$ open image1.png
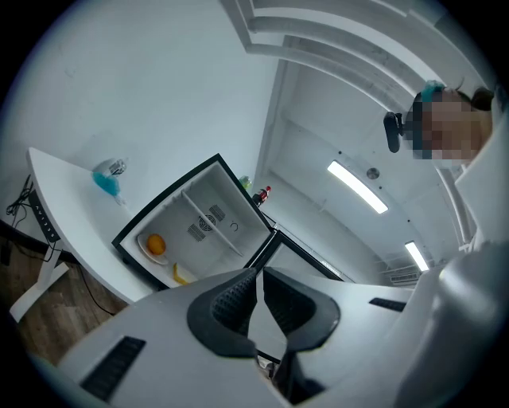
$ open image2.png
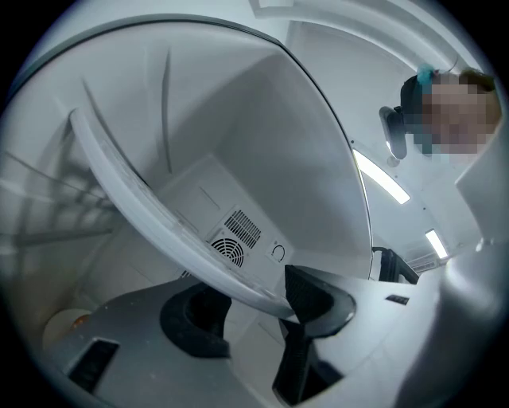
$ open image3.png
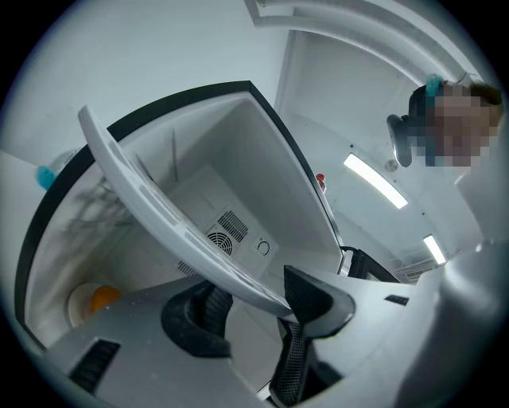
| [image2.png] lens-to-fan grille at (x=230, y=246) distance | 0.23 m |
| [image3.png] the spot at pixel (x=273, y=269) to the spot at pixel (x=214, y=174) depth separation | 0.05 m |
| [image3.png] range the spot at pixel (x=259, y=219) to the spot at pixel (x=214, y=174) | 0.17 m |
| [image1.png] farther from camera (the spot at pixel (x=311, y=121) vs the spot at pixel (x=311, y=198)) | the spot at pixel (x=311, y=198) |
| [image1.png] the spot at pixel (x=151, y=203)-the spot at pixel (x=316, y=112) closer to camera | the spot at pixel (x=151, y=203) |
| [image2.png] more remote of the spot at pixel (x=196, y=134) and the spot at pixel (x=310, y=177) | the spot at pixel (x=310, y=177) |
